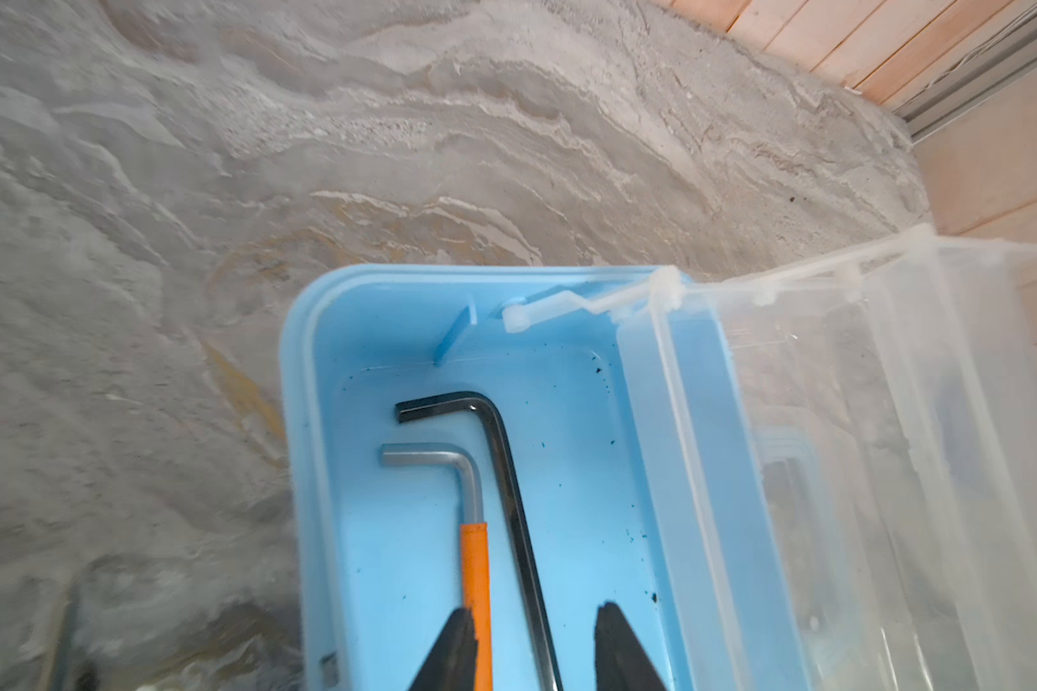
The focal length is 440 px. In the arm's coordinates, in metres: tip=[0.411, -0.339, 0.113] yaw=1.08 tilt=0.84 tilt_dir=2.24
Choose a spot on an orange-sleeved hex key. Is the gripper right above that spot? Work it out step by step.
Orange-sleeved hex key: at (476, 588)
Spot straight below the gripper: (434, 582)
Gap right in the picture ≈ 0.015 m
Gap up in the picture ≈ -0.002 m
Picture right, in the arm's axes = (cos(yaw), sin(yaw)) = (cos(1.08), sin(1.08)) = (0.471, 0.882)
Picture up, in the arm's axes = (-sin(yaw), cos(yaw)) = (-0.882, 0.471)
Move = gap right × picture right + gap up × picture up = 0.015 × (0.471, 0.882) + (-0.002) × (-0.882, 0.471) = (0.009, 0.012) m
Goal = tip + move = (0.411, -0.339) + (0.009, 0.012) = (0.420, -0.327) m
Length of the move = √(0.009² + 0.012²) = 0.015 m
Lined up (within 0.02 m)? 0.015 < 0.02, so yes
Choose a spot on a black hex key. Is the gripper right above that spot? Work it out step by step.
Black hex key: at (516, 520)
Spot straight below the gripper: (434, 582)
Gap right in the picture ≈ 0.033 m
Gap up in the picture ≈ 0.022 m
Picture right, in the arm's axes = (cos(yaw), sin(yaw)) = (cos(1.08), sin(1.08)) = (0.471, 0.882)
Picture up, in the arm's axes = (-sin(yaw), cos(yaw)) = (-0.882, 0.471)
Move = gap right × picture right + gap up × picture up = 0.033 × (0.471, 0.882) + 0.022 × (-0.882, 0.471) = (-0.004, 0.039) m
Goal = tip + move = (0.411, -0.339) + (-0.004, 0.039) = (0.407, -0.300) m
Length of the move = √((-0.004)² + 0.039²) = 0.039 m
Lined up (within 0.02 m)? 0.039 ≥ 0.02, so no
